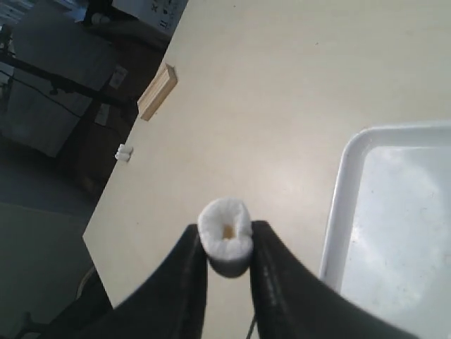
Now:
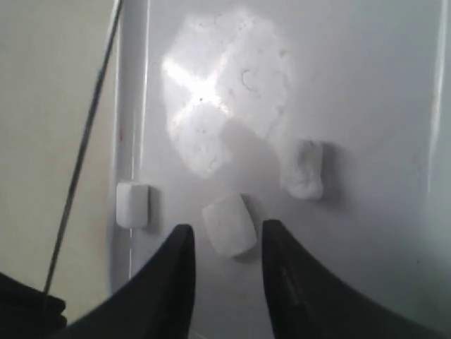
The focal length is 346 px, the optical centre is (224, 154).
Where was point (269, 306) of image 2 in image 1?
on the gripper
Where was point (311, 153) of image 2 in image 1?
out of view
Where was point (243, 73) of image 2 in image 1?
[446, 256]
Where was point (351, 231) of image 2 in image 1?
out of view
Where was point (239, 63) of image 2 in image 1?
[442, 248]
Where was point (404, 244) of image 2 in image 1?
out of view
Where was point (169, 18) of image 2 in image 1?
[379, 199]
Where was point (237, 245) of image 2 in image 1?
out of view
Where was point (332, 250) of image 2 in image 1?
out of view
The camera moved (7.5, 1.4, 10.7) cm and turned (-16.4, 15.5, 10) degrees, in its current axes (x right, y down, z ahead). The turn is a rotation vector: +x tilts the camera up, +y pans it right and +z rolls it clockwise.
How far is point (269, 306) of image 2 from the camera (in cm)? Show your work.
In image 1: it moves with the camera, so can't triangulate
Depth ≈ 10.9 cm
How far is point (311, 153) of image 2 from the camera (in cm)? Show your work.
In image 1: out of view, so can't triangulate
Depth ≈ 14.5 cm
